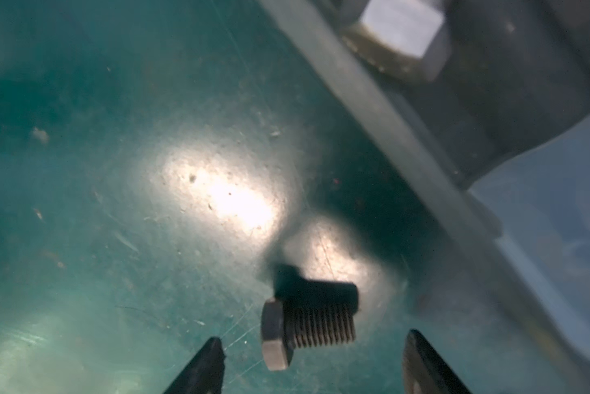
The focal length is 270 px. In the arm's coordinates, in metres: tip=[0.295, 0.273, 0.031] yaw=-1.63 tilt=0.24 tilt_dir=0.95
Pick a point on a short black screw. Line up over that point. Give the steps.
Short black screw: pixel (307, 328)
Spot straight below the gripper: (306, 345)
Gap right in the image ≈ 0.000 m
Gap up in the image ≈ 0.005 m
Image right, in the arm's axes = (cos(yaw), sin(yaw)) = (cos(-1.63), sin(-1.63)) = (-0.059, -0.998)
Image up, in the arm's axes = (-sin(yaw), cos(yaw)) = (0.998, -0.059)
Move = gap right · image right + gap up · image up = 0.000 · (-0.059, -0.998) + 0.005 · (0.998, -0.059) = (0.005, 0.000) m
New position = tip + move = (0.295, 0.273) + (0.005, 0.000) = (0.300, 0.273) m
Length of the move = √(0.005² + 0.000²) = 0.005 m
Lined up before moving (within 0.02 m)? 0.005 < 0.02, so yes
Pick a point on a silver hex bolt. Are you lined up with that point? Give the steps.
Silver hex bolt: pixel (398, 33)
Spot straight below the gripper: (306, 345)
Gap right in the image ≈ 0.021 m
Gap up in the image ≈ 0.091 m
Image right, in the arm's axes = (cos(yaw), sin(yaw)) = (cos(-1.63), sin(-1.63)) = (-0.059, -0.998)
Image up, in the arm's axes = (-sin(yaw), cos(yaw)) = (0.998, -0.059)
Move = gap right · image right + gap up · image up = 0.021 · (-0.059, -0.998) + 0.091 · (0.998, -0.059) = (0.090, -0.026) m
New position = tip + move = (0.295, 0.273) + (0.090, -0.026) = (0.385, 0.247) m
Length of the move = √(0.090² + (-0.026)²) = 0.094 m
Lined up (within 0.02 m)? 0.094 ≥ 0.02, so no
